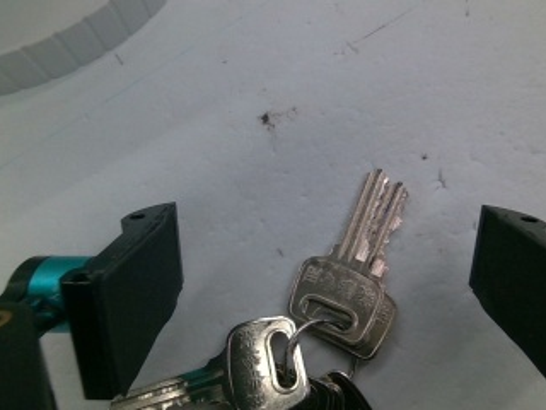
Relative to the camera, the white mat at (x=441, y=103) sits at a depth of 4.8 inches.
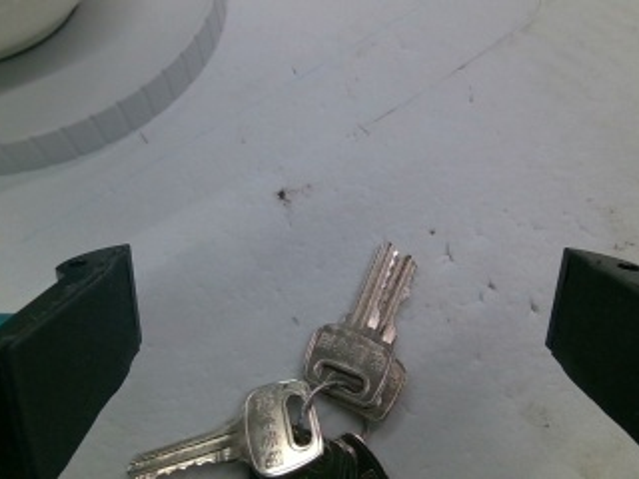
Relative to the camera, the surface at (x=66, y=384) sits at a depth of 2.5 inches.
